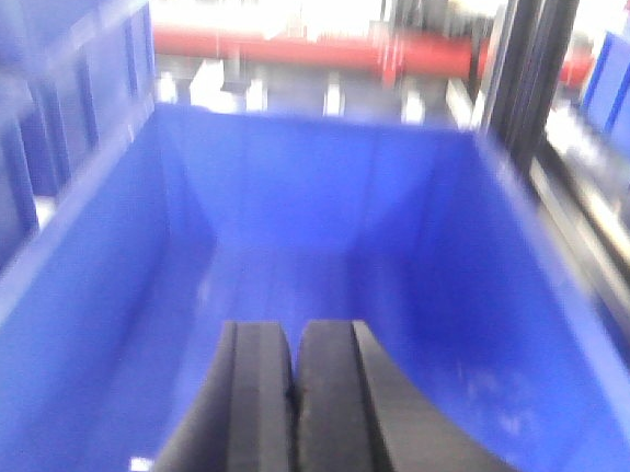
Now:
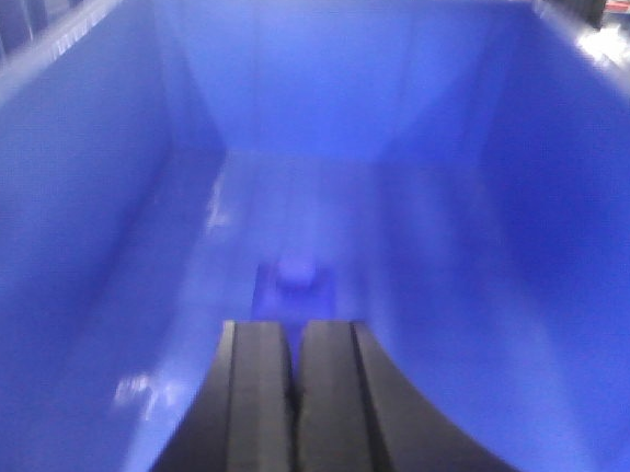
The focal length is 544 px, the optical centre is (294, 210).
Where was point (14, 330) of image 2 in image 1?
[52, 428]
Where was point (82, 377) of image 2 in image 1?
[100, 459]
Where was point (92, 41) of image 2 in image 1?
[114, 179]
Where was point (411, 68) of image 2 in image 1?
[373, 180]
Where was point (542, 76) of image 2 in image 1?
[476, 201]
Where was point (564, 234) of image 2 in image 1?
[489, 339]
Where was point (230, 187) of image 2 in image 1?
[220, 277]
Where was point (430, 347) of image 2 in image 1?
hidden
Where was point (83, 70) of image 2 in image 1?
[107, 205]
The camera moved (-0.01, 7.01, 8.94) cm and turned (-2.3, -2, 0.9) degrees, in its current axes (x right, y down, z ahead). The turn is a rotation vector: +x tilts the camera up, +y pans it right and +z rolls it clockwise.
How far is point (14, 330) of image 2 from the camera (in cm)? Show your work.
Same point in image 1: (52, 428)
Lens distortion: small
With the camera's turn undone = (52, 428) rotated by (2.3, 2, -0.9) degrees = (81, 404)
Parallax in y = 404 - 330 = 74 px
Pixels from centre = 404 - 210 = 194 px
Depth = (focal length · move down - pixels from centre · move ahead) / parallax = (544 · 7.01 - 194 · 8.94) / 74 = (3813.44 - 1734.36) / 74 = 2079.08 / 74 = 28.1 cm
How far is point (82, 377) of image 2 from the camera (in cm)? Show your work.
Same point in image 1: (100, 459)
Lens distortion: small
With the camera's turn undone = (100, 459) rotated by (2.3, 2, -0.9) degrees = (128, 433)
Parallax in y = 433 - 377 = 56 px
Pixels from centre = 433 - 210 = 223 px
Depth = (focal length · move down - pixels from centre · move ahead) / parallax = (544 · 7.01 - 223 · 8.94) / 56 = (3813.44 - 1993.62) / 56 = 1819.82 / 56 = 32.5 cm
